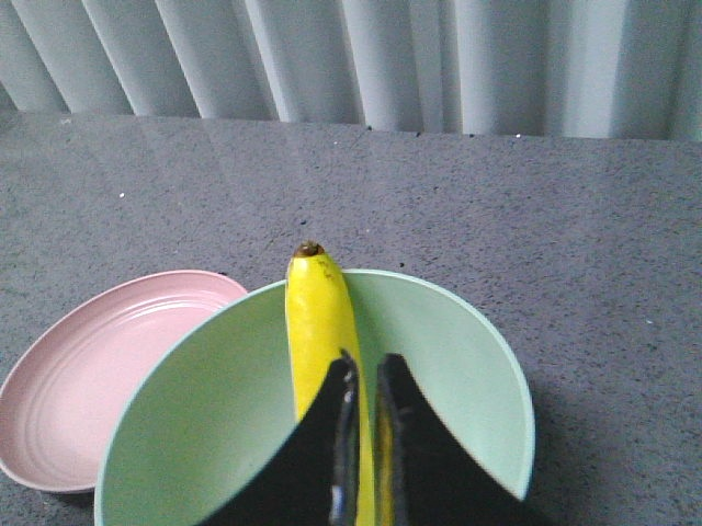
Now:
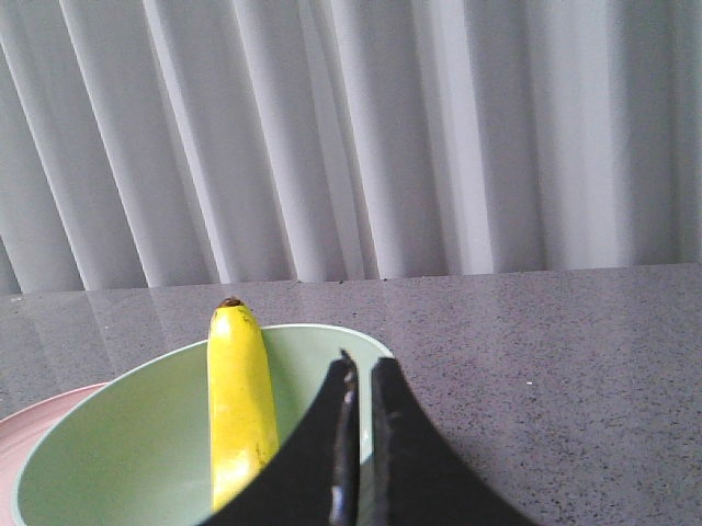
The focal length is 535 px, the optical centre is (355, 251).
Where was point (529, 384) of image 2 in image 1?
[649, 323]
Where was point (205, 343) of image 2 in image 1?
[283, 286]
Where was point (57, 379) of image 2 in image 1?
[120, 244]
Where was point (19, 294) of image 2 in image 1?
[67, 113]
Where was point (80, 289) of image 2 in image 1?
[130, 113]
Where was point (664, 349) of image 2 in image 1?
out of view
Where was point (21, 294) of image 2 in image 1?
[69, 113]
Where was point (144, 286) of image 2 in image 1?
[196, 116]
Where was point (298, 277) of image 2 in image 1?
[367, 121]
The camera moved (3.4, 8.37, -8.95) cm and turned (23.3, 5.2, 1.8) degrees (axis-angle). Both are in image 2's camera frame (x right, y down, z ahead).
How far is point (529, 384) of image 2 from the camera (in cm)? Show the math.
Match in image 1: (649, 323)
Lens distortion: small
With the camera's turn undone = (649, 323) rotated by (-23.3, -5.2, -1.8) degrees = (631, 552)
Disparity in y = 552 - 384 = 168 px
Pixels from centre = 552 - 251 = 301 px
Depth = (focal length × move down - pixels from centre × move ahead) / disparity = (535 × 8.37 - 301 × (-8.95)) / 168 = (4477.95 - (-2693.95)) / 168 = 7171.9 / 168 = 42.7 cm
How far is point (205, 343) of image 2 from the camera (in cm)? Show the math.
Match in image 1: (283, 286)
Lens distortion: small
With the camera's turn undone = (283, 286) rotated by (-23.3, -5.2, -1.8) degrees = (225, 531)
Disparity in y = 531 - 343 = 188 px
Pixels from centre = 531 - 251 = 280 px
Depth = (focal length × move down - pixels from centre × move ahead) / disparity = (535 × 8.37 - 280 × (-8.95)) / 188 = (4477.95 - (-2506)) / 188 = 6983.95 / 188 = 37.1 cm
